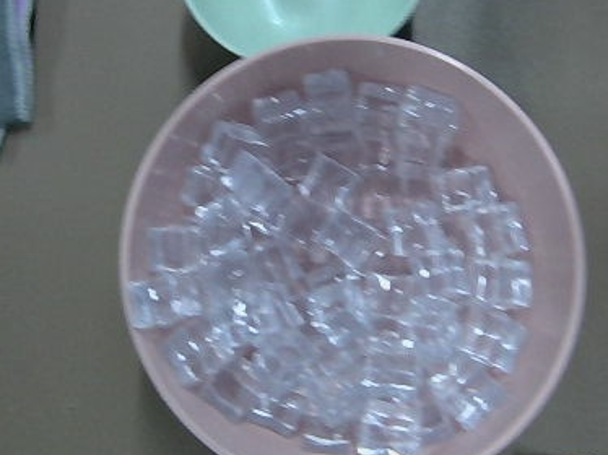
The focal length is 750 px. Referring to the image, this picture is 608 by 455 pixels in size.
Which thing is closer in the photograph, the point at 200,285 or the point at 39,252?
the point at 200,285

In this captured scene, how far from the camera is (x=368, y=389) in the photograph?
34.9cm

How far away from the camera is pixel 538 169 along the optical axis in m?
0.331

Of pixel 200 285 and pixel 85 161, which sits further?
pixel 85 161

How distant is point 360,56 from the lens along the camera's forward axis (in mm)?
349

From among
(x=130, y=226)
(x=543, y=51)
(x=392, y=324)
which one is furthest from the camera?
(x=543, y=51)

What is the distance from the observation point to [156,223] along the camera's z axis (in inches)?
13.73

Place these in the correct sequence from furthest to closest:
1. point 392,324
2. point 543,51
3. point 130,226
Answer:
point 543,51 > point 392,324 > point 130,226

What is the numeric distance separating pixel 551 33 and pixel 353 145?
0.143m

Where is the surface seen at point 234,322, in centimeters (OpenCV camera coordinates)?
(-3.2, 4.4, 34.8)

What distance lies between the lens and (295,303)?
14.36 inches

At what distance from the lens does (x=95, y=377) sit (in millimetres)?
428

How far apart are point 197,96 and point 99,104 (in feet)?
0.423

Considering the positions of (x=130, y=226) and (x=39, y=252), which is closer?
(x=130, y=226)

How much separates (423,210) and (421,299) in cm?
4.5

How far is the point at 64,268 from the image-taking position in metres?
0.435

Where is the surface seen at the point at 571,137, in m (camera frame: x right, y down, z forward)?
(0.149, -0.050, 0.417)

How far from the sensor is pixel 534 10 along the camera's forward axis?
425mm

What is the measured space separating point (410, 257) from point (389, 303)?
26mm

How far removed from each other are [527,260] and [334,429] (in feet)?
0.388

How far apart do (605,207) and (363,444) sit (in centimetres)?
19.0

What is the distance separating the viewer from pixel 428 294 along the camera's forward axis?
36.6 centimetres

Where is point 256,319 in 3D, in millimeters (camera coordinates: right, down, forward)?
(-22, 42, 350)
